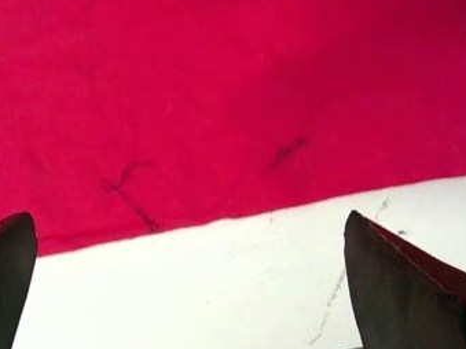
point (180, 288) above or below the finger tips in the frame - below
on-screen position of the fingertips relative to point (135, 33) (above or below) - below
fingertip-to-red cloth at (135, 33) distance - 11.6 centimetres
